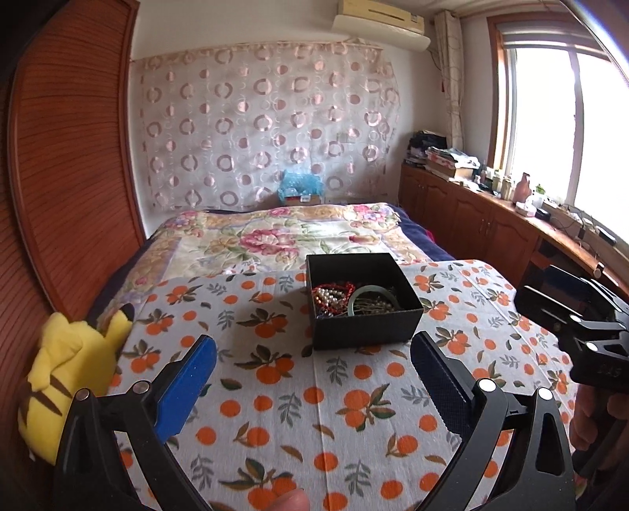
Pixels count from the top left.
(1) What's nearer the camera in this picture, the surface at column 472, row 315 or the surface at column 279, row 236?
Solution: surface at column 472, row 315
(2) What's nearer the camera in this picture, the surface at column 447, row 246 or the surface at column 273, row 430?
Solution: surface at column 273, row 430
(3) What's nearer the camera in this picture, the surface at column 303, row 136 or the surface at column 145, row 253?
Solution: surface at column 145, row 253
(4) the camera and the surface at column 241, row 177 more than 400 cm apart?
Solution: no
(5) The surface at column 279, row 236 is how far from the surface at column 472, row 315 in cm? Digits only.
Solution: 97.1
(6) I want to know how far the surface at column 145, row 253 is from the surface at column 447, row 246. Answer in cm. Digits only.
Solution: 192.8
